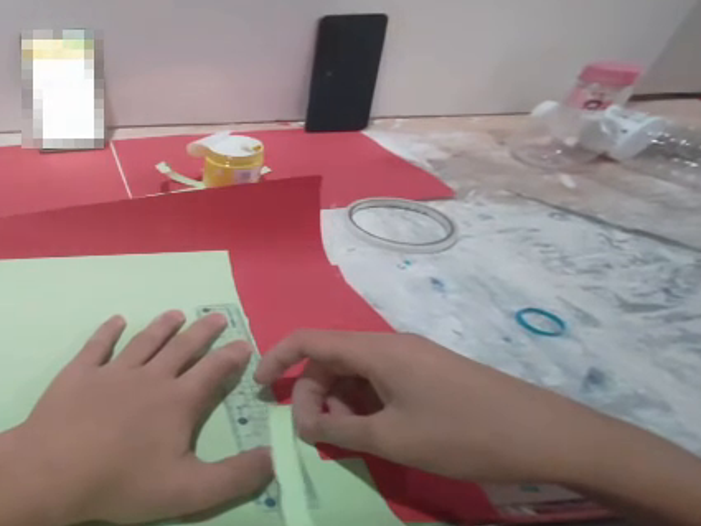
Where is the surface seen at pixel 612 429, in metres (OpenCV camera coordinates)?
(0.085, 0.078, 0.250)

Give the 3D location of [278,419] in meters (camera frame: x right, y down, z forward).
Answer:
(-0.032, 0.094, 0.252)

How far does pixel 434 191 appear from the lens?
56.4 cm

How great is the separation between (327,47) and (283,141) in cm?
13.8

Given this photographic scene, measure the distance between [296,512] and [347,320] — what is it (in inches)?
7.43

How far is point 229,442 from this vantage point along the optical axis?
281 millimetres

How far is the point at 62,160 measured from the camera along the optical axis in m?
0.485

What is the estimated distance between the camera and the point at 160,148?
1.787 ft

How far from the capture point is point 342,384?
0.311 meters

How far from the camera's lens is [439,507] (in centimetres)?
29.1

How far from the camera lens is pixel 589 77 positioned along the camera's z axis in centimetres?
58.3

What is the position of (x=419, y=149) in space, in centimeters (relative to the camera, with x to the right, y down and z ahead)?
(7.1, -16.8, 64.9)

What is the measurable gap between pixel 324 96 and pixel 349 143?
0.075 meters

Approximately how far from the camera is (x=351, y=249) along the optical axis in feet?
1.495

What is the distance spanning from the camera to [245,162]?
1.556ft
